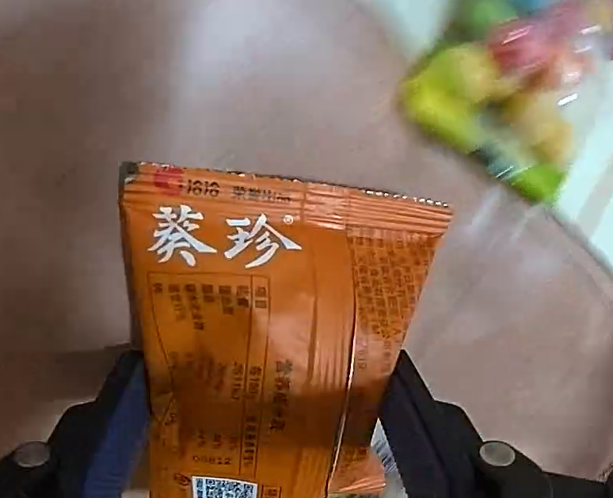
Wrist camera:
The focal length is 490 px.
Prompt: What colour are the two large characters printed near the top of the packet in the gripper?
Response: White

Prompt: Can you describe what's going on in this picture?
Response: A gripper with dark jaws is holding or closing around a sealed packet with Chinese writing on it. Behind it is a plain brownish-pink surface, and a blurry, colourful bag sits in the upper right corner.

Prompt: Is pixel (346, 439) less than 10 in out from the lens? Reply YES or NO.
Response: YES

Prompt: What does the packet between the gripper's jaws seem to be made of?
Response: It seems to be made of thin, flexible plastic or foil film.

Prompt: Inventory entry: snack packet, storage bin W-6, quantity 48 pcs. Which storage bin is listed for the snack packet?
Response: Bin W-6

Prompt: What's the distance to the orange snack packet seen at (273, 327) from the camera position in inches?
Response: 4.0

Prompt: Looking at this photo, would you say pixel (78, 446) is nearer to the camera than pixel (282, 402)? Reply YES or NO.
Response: YES

